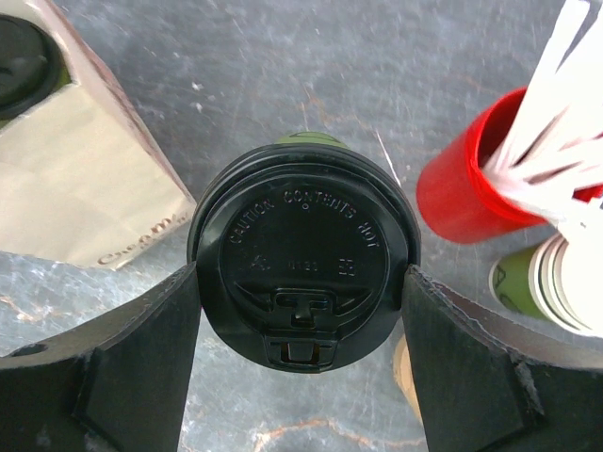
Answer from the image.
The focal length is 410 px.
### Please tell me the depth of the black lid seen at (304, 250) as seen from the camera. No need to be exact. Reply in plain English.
Estimated at 14 centimetres.

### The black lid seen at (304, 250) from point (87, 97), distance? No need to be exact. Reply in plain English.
Roughly 14 centimetres.

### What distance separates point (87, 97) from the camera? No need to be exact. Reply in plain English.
Maybe 20 centimetres.

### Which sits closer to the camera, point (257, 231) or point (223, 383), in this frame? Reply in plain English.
Point (257, 231).

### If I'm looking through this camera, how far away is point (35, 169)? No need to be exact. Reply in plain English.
I'd say 22 centimetres.

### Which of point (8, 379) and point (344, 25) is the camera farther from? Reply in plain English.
Point (344, 25).

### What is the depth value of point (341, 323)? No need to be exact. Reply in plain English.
About 15 centimetres from the camera.

